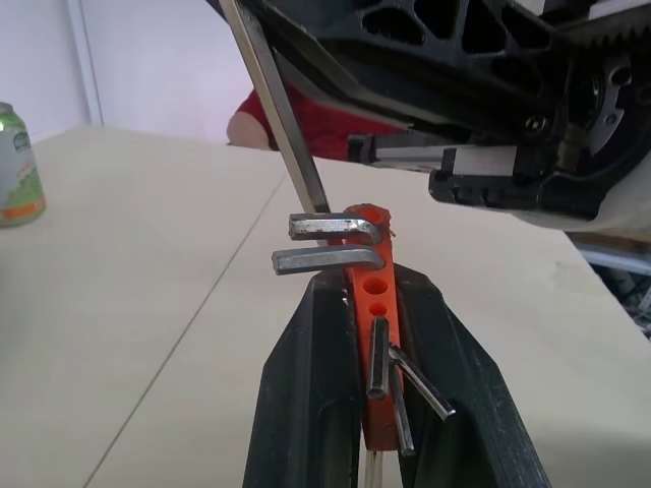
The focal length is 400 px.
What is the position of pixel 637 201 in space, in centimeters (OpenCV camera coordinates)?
(6.9, -1.0, 8.8)

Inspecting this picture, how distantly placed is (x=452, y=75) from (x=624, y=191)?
5.1 cm

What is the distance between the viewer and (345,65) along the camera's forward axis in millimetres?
66

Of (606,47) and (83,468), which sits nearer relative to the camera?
(606,47)

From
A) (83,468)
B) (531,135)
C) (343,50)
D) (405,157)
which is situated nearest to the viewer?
(343,50)

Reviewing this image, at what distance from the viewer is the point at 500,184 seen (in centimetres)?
9.3

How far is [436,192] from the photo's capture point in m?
0.110

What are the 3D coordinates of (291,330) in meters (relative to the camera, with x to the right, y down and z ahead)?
(-0.006, 0.015, 0.071)

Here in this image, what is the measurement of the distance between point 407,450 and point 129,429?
0.224m

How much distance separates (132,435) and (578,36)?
0.264 metres

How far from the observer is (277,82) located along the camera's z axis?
72 millimetres

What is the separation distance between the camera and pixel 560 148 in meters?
0.086

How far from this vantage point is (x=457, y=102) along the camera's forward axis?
78 millimetres

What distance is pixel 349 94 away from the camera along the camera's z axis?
0.073m

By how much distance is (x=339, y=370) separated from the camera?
6.2cm

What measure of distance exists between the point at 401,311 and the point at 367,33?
48 mm

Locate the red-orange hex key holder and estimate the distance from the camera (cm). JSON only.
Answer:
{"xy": [373, 306], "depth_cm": 7.4}

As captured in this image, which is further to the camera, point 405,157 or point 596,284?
point 596,284
